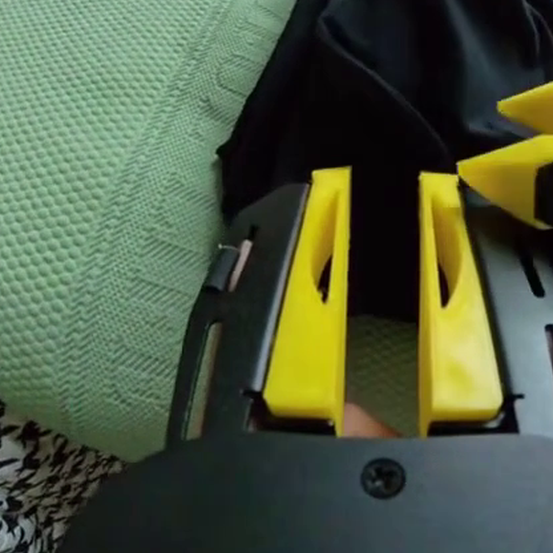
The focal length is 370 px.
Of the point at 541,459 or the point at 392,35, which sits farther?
the point at 392,35

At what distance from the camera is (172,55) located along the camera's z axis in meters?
0.260

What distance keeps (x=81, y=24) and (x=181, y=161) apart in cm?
16.0

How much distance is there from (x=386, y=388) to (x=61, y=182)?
0.251 metres

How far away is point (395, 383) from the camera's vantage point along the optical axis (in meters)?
0.248

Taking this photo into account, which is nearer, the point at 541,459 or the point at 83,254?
the point at 541,459

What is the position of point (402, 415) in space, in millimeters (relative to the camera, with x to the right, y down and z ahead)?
(81, 99, 245)

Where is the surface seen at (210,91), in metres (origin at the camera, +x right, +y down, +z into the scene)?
(-0.056, -0.134, 0.262)

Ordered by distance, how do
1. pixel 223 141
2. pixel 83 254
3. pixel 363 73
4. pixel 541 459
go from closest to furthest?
pixel 541 459 → pixel 363 73 → pixel 83 254 → pixel 223 141

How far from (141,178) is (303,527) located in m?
0.228

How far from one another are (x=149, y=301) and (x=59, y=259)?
0.202 feet

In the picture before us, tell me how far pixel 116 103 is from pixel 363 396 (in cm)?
26.3

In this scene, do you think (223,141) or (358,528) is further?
(223,141)

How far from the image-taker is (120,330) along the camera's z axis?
0.716 ft

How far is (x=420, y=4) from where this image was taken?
7.35 inches

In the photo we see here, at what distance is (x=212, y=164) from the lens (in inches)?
9.91

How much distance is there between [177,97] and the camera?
0.255 meters

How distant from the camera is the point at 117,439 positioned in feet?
0.754

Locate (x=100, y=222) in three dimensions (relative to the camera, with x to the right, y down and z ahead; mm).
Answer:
(-110, -28, 225)

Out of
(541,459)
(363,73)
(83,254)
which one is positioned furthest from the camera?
(83,254)

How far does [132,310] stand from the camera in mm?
221

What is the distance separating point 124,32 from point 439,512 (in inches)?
13.45

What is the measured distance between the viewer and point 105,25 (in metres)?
0.255
